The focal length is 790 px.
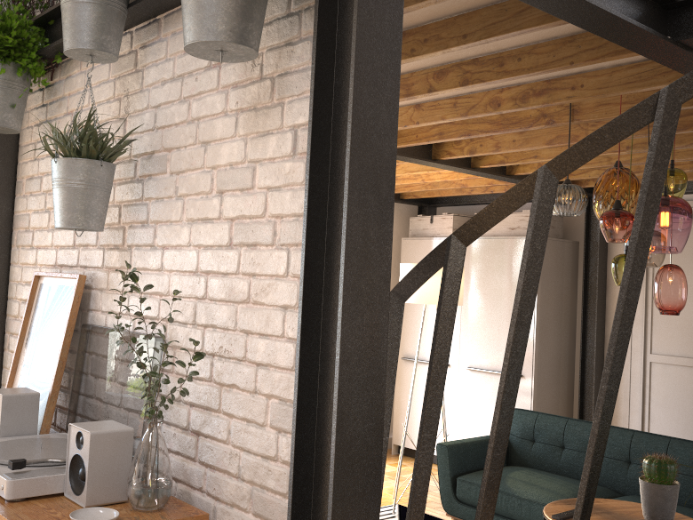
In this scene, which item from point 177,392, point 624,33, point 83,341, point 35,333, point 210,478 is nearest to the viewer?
point 210,478

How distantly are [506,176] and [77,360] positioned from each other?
145 inches

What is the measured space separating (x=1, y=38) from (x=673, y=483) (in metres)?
3.22

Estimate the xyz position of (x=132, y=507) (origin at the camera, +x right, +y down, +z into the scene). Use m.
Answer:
(-0.53, 0.61, 1.95)

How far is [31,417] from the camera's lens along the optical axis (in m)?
2.50

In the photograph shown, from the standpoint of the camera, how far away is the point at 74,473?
204 centimetres

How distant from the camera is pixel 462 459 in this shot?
499 cm

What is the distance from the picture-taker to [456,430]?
6761 mm

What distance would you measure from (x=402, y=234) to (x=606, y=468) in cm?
345

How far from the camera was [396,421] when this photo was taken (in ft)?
23.9

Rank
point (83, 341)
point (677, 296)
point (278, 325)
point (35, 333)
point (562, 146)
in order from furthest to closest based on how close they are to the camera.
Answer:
point (562, 146) > point (677, 296) > point (35, 333) > point (83, 341) > point (278, 325)

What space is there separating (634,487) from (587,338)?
1981 mm

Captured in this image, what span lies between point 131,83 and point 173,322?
32.5 inches

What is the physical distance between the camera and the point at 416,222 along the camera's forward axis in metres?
7.38

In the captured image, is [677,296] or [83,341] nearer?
[83,341]

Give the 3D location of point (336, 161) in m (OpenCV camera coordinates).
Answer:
(-0.02, -0.21, 1.67)

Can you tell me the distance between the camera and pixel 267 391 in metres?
1.87

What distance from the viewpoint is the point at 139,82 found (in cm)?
247

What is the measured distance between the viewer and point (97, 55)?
7.64 ft

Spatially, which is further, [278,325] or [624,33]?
[624,33]

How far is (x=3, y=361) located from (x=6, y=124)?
1007mm

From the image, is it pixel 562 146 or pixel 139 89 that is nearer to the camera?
pixel 139 89

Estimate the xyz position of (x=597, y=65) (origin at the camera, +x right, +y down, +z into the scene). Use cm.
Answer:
(103, -80, 324)
